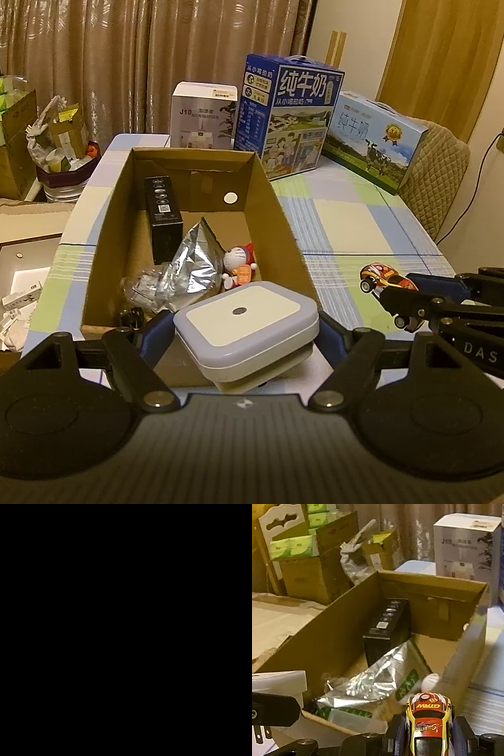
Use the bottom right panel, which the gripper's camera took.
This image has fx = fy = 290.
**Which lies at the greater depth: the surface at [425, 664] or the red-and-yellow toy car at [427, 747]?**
surface at [425, 664]

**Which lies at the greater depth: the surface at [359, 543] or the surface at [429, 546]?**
surface at [429, 546]

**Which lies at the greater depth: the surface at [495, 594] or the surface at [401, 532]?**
surface at [401, 532]

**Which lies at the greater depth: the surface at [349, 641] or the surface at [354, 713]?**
surface at [349, 641]

